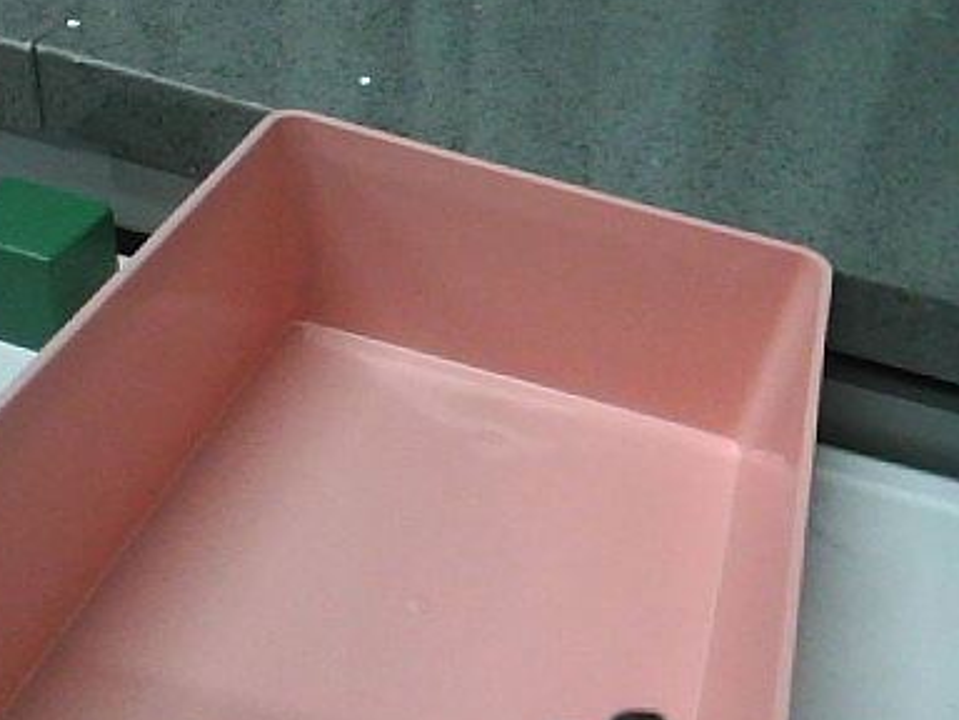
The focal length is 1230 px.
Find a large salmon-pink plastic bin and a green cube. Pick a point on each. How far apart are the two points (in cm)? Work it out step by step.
Large salmon-pink plastic bin: pixel (415, 468), depth ≈ 50.9 cm
Green cube: pixel (28, 251), depth ≈ 49.5 cm
Gap across the image ≈ 17.5 cm
Depth gap = 50.9 − 49.5 = 1.4 cm
Total distance = √(gap across the image² + depth gap²) = √(17.5² + 1.4²) = 17.6 cm
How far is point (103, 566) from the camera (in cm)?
43.4
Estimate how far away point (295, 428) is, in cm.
51.2
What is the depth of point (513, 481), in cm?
51.5
